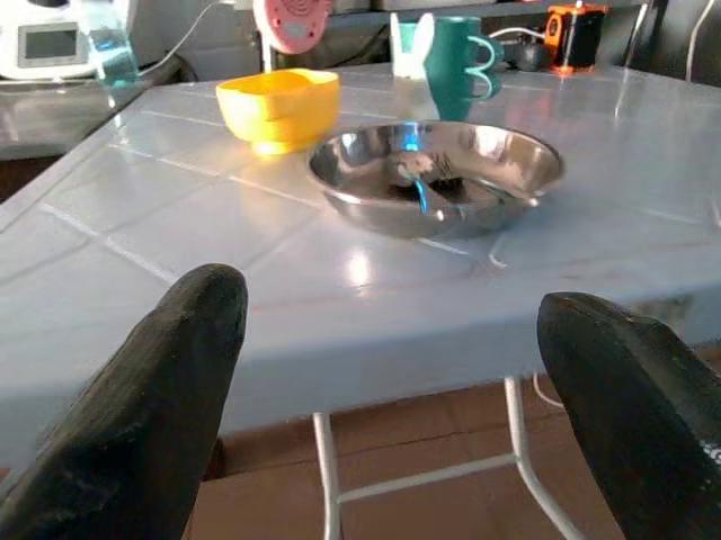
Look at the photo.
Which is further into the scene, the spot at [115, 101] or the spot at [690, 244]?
the spot at [115, 101]
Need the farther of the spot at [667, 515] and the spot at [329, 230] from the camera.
the spot at [329, 230]
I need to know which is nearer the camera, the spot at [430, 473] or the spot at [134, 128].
the spot at [134, 128]
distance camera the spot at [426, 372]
210 mm
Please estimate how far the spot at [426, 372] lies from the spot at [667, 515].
149 mm
